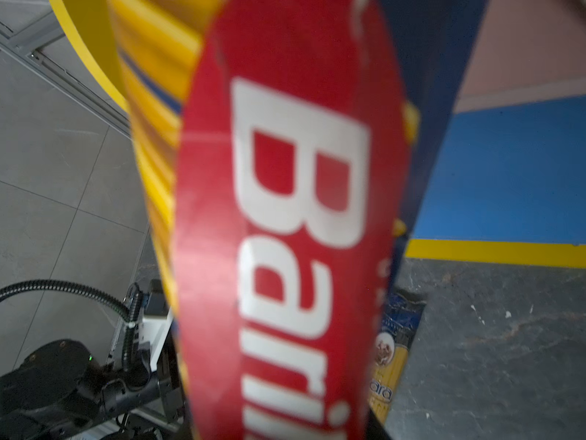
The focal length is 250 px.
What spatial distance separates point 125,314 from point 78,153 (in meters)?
0.654

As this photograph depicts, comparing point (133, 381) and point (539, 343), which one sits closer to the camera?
point (133, 381)

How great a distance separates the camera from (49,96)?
0.622 m

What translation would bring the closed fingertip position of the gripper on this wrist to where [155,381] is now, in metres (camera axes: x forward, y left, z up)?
(0.188, 0.157, -0.126)

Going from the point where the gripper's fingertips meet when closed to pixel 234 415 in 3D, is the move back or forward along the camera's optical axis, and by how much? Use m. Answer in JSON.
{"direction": "back", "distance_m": 0.040}

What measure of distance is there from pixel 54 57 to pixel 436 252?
3.187 feet

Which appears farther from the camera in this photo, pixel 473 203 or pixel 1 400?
pixel 473 203

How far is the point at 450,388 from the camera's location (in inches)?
16.52

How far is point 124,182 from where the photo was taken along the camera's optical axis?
0.804 metres

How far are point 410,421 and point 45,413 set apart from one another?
49.5 cm

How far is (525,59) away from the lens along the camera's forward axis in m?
0.133

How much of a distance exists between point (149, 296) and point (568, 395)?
1.957 feet

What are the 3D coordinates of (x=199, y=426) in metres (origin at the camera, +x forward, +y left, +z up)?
(0.056, 0.022, -0.044)

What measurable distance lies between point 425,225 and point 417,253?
13.4cm

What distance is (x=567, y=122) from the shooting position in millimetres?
356

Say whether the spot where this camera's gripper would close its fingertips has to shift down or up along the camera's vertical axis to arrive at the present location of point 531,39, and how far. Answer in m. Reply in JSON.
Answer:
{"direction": "up", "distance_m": 0.140}

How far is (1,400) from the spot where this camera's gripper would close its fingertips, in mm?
279

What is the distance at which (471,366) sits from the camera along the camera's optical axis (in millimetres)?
419

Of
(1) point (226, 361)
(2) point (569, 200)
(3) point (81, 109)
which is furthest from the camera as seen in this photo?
(3) point (81, 109)

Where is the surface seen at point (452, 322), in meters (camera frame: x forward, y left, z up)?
(0.447, -0.282, -0.171)

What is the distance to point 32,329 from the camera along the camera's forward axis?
59.8cm

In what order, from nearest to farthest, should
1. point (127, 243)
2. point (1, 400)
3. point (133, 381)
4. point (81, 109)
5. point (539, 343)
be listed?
1. point (1, 400)
2. point (133, 381)
3. point (539, 343)
4. point (81, 109)
5. point (127, 243)

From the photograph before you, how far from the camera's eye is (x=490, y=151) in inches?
14.87

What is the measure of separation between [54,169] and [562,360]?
1.118m

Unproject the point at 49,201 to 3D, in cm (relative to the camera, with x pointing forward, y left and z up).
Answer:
(62.2, 64.1, 4.6)

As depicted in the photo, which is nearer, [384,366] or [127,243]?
[384,366]

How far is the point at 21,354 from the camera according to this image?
577 millimetres
